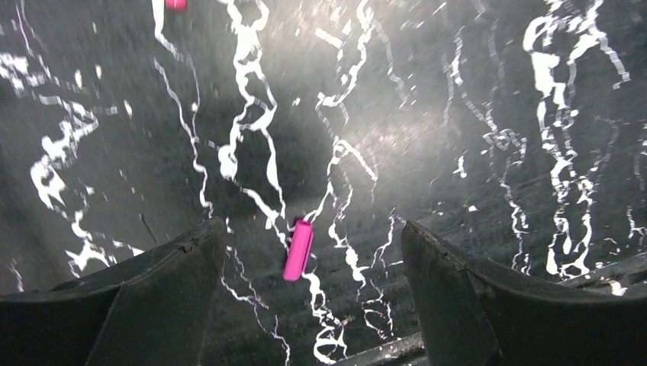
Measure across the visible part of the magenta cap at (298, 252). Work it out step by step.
Actual size ≈ 4.3 cm
Opposite edges: (292, 281), (306, 222)
Size in pixels = √((306 − 292)² + (281 − 222)²) = 61 px
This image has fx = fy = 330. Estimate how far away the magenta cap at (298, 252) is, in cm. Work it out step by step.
Distance from the camera = focal length × actual size / size in pixels = 330 × 4.3 / 61 = 23.3 cm
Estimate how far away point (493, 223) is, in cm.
25.2
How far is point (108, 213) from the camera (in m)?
0.206
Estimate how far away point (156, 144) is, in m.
0.198
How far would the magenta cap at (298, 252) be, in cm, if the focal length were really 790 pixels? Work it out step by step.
Distance from the camera = focal length × actual size / size in pixels = 790 × 4.3 / 61 = 55.7 cm
